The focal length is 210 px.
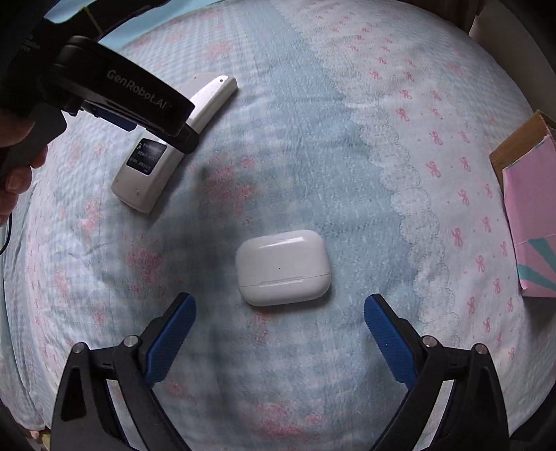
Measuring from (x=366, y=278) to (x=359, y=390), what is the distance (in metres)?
0.085

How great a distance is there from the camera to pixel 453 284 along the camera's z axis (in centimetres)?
12.4

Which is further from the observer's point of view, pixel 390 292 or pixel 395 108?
pixel 395 108

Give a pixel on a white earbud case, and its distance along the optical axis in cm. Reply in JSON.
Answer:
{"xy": [282, 267], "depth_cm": 12.4}

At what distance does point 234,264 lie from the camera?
143 millimetres

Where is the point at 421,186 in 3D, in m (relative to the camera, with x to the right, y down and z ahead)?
(0.115, -0.041, 0.140)

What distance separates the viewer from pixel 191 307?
4.27 inches

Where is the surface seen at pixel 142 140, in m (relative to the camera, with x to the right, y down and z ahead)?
(-0.124, -0.089, 0.152)

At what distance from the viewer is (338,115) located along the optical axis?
158 millimetres

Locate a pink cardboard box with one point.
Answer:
(531, 215)

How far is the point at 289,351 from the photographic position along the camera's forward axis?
5.04 inches

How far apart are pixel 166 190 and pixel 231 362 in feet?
0.476

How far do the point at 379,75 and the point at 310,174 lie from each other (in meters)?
0.157

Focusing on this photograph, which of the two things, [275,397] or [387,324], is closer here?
[387,324]

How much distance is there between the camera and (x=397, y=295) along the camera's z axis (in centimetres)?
12.9

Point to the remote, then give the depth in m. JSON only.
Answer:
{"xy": [146, 166], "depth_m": 0.146}

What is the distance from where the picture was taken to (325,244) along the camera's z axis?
13.0 centimetres

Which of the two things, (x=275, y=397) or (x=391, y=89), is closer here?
(x=275, y=397)

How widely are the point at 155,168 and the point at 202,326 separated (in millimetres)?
130

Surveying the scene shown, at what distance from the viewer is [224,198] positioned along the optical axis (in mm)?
153
